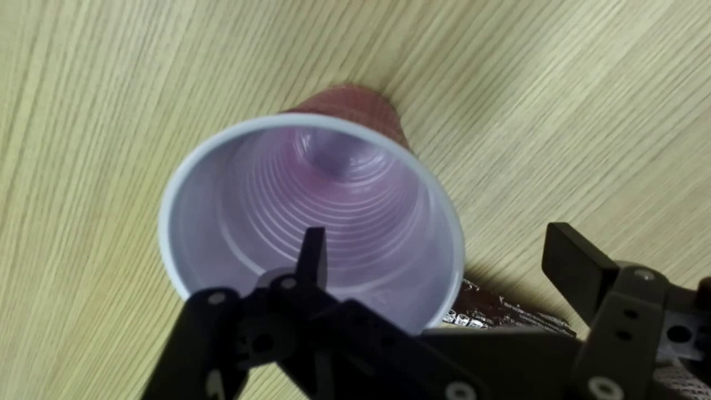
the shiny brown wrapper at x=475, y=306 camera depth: 244 mm.
